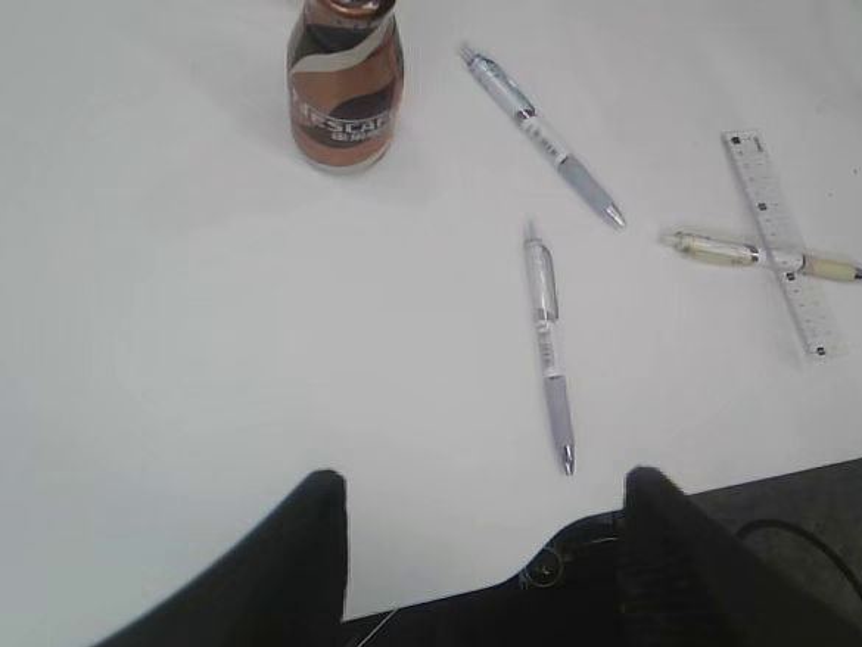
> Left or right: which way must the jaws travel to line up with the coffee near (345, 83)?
left
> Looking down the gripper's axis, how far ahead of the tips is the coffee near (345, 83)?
24.8 centimeters
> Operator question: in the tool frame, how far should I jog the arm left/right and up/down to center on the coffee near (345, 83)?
left 6.2 centimeters, up 5.9 centimeters
